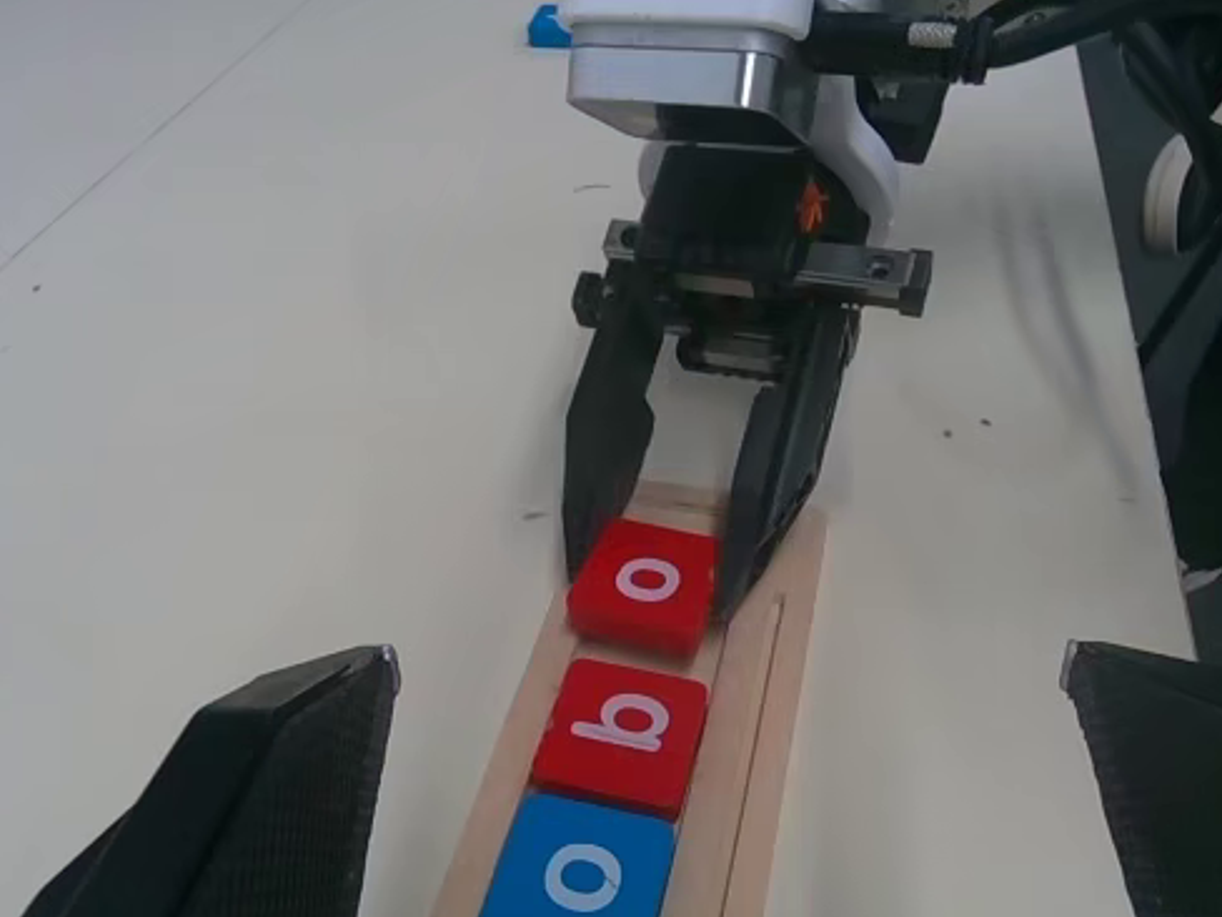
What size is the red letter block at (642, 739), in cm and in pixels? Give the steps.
Real size ≈ 3.0 cm
Endpoints: (552, 718), (696, 753)
Size in the image = √((696 − 552)² + (753 − 718)²) = 148 px
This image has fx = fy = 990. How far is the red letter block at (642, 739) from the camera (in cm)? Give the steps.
Distance from the camera = focal length × real size / size in the image = 990 × 3.0 / 148 = 20.1 cm
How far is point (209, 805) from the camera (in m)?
0.068
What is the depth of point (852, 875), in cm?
19.1
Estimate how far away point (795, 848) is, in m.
0.194
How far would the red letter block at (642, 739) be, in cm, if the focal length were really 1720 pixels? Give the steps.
Distance from the camera = focal length × real size / size in the image = 1720 × 3.0 / 148 = 34.9 cm
